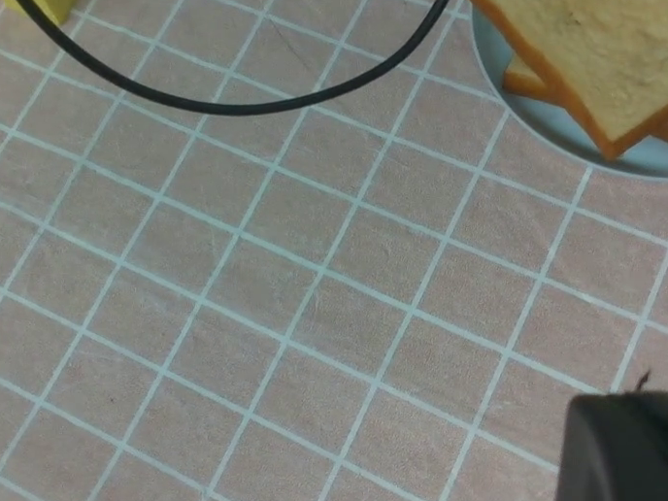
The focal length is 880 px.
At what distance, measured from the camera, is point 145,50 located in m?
0.488

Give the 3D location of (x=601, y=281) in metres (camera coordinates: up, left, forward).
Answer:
(-0.014, -0.126, 0.426)

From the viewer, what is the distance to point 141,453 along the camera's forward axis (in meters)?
0.415

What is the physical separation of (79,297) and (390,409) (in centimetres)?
16.7

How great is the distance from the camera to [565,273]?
0.428 meters

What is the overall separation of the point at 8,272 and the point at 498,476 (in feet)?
0.865

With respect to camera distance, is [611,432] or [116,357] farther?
[116,357]

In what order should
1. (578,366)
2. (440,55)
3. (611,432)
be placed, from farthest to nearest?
(440,55), (578,366), (611,432)

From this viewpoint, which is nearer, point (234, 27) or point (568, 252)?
point (568, 252)

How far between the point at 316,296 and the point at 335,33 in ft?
0.491

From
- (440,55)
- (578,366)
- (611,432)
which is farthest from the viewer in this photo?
(440,55)

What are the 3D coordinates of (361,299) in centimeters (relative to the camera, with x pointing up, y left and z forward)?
(-2.4, -1.3, 43.2)

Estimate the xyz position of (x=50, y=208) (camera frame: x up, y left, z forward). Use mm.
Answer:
(23, 151, 461)

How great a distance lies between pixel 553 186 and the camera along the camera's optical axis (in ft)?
1.454

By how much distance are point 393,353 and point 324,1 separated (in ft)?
0.663

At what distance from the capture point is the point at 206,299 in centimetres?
43.8

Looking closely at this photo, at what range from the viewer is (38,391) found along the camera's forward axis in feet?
1.405

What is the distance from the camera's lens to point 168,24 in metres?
0.492

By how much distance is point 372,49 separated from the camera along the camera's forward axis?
47.7 centimetres

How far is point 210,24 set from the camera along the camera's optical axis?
49.0 cm

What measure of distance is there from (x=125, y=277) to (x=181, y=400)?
7.1cm

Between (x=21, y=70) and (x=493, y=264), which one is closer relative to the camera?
(x=493, y=264)

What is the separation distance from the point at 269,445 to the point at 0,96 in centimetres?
24.9
